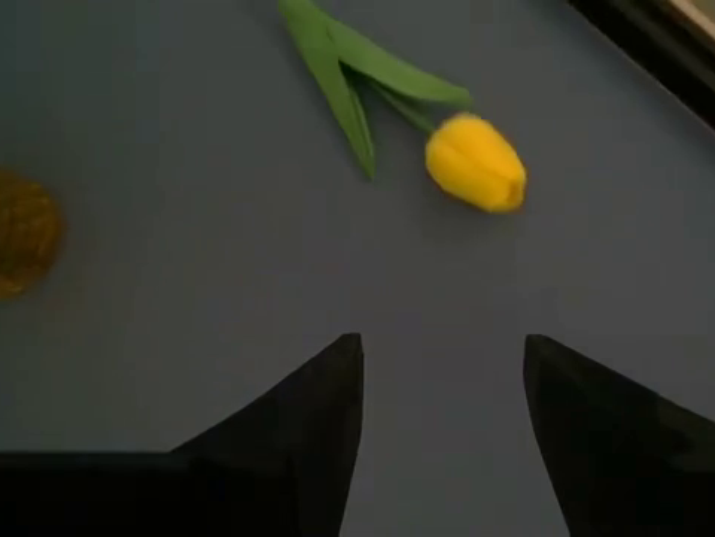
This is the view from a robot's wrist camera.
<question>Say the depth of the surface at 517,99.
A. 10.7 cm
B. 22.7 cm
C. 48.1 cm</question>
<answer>B</answer>
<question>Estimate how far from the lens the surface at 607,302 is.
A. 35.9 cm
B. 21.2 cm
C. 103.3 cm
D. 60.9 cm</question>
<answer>B</answer>
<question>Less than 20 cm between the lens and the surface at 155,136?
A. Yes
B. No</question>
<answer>B</answer>
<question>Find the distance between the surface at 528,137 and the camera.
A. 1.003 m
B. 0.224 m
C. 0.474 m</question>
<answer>B</answer>
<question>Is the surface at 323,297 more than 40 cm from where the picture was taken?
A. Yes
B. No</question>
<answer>B</answer>
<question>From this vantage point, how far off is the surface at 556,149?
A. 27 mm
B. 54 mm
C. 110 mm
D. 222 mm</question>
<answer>D</answer>
